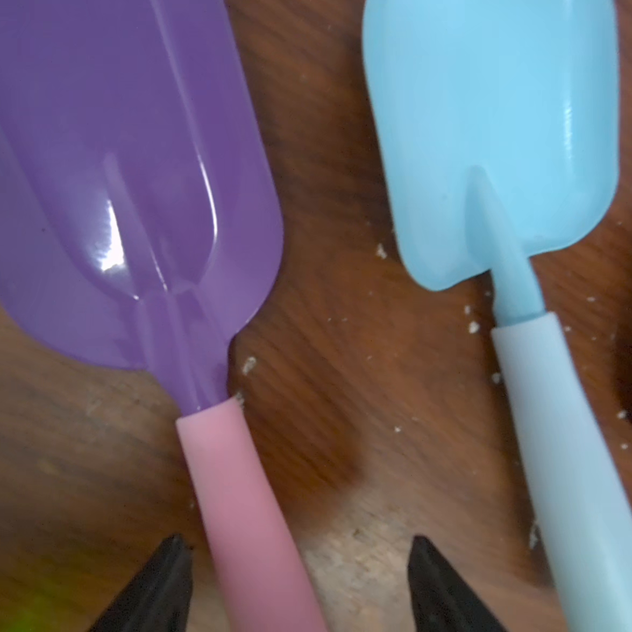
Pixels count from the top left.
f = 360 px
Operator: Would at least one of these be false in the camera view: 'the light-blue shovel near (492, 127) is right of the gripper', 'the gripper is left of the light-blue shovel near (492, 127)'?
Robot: no
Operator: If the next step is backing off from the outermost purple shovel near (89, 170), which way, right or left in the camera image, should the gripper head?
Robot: right
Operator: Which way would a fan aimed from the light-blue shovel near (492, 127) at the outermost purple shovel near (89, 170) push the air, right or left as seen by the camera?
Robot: left
